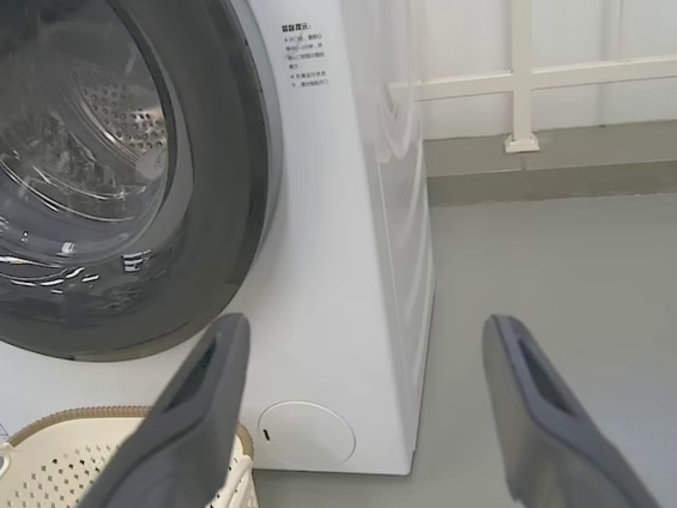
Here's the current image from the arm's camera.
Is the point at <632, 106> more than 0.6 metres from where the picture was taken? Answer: yep
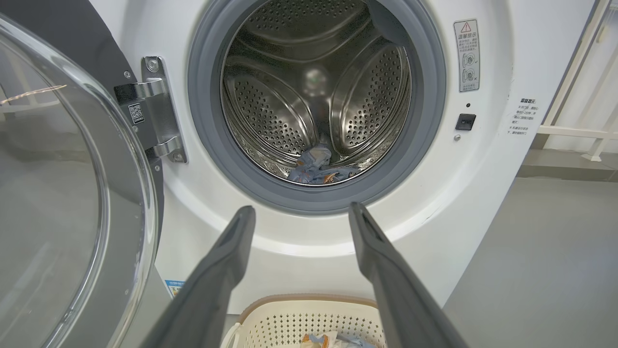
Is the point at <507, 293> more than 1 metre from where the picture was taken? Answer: nope
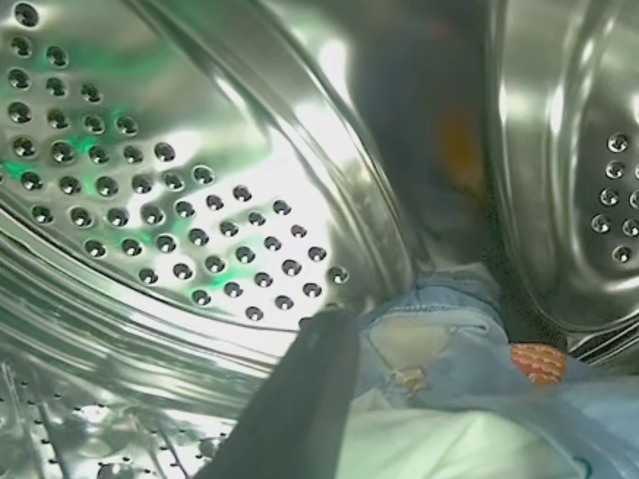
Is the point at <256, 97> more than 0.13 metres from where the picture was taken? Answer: yep
